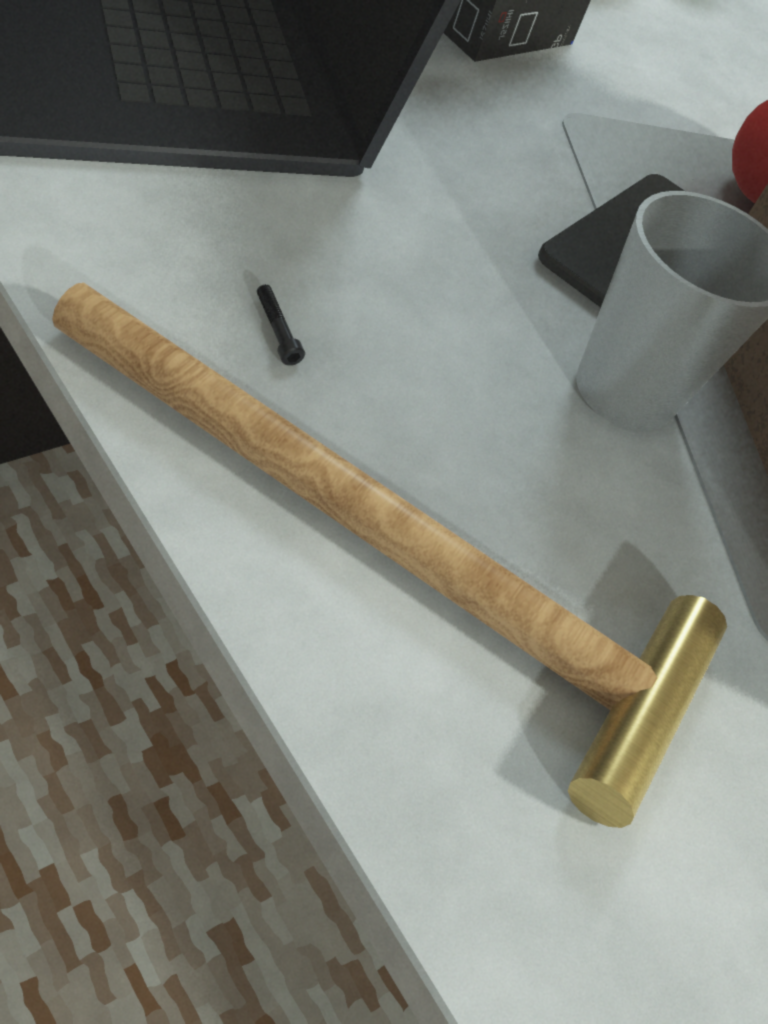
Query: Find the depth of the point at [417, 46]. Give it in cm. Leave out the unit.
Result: 57.8
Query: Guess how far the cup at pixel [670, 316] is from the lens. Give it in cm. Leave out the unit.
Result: 49.4
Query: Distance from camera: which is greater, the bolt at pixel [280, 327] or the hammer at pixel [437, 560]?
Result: bolt
